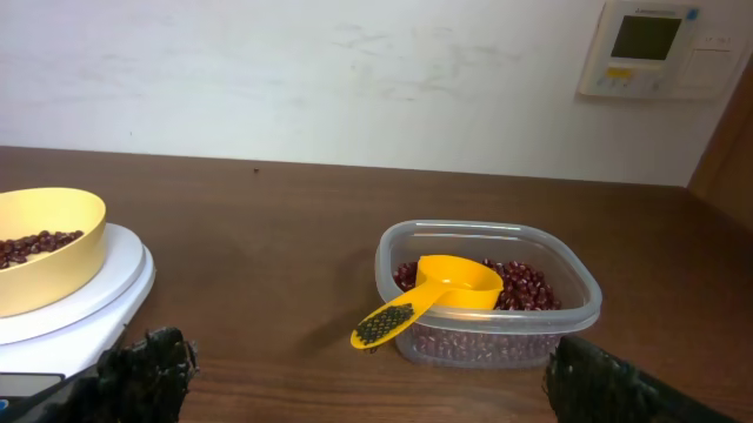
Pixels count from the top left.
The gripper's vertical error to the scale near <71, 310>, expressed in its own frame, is 10.8 centimetres down.
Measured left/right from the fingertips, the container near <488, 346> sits 8.2 centimetres to the right.
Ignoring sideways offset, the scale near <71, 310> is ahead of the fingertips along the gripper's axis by 14.5 centimetres.
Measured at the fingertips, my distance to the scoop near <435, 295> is 16.3 centimetres.
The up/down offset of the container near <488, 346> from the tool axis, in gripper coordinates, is 13.0 centimetres down.
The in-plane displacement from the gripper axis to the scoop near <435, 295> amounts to 4.0 centimetres to the right and 8.4 centimetres down.
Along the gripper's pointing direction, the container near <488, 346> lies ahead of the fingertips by 13.7 centimetres.
